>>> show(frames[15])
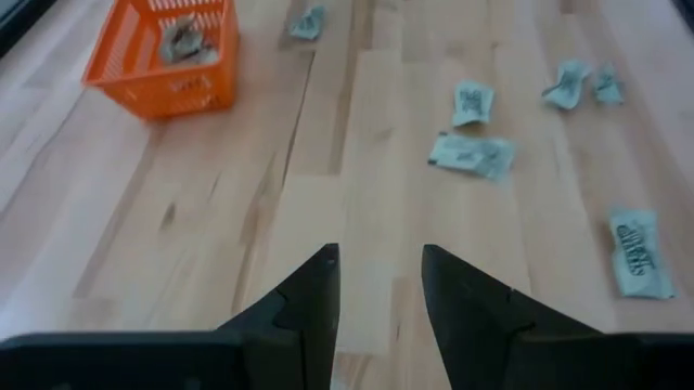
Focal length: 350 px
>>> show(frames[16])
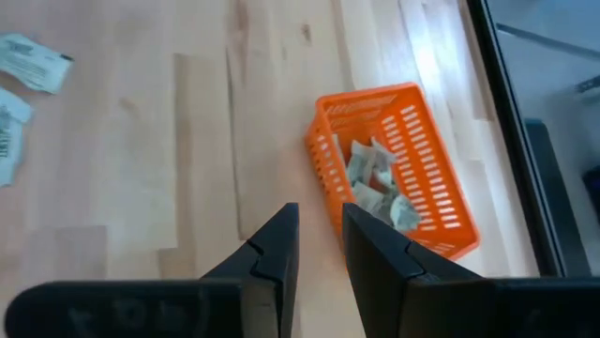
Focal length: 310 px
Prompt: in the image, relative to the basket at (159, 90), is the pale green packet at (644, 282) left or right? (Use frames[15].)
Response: right

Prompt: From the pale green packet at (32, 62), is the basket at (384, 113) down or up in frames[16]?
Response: down

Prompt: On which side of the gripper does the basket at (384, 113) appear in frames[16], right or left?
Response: right

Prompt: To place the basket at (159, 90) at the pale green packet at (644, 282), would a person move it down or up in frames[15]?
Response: down

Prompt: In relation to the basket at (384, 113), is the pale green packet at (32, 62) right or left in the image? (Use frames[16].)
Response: left

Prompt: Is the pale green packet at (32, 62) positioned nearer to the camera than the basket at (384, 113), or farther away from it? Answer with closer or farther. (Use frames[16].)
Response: closer

